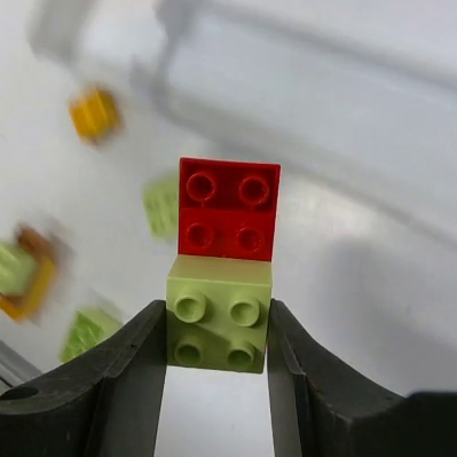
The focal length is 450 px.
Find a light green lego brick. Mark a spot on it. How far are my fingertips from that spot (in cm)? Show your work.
Where the fingertips would meet: pixel (216, 310), depth ≈ 14.9 cm
Light green lego brick: pixel (162, 192), depth ≈ 33.4 cm
Forward = object depth - fingertip depth = 33.4 - 14.9 = 18.5 cm
Right of the fingertips ≈ -4.8 cm
Down from the fingertips ≈ -6.3 cm
Distance = sqrt(forward^2 + right^2 + down^2) = sqrt(18.5^2 + (-4.8)^2 + (-6.3)^2) = 20.1 cm
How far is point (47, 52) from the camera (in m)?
0.371
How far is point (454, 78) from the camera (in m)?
0.278
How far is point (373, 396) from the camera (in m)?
0.072
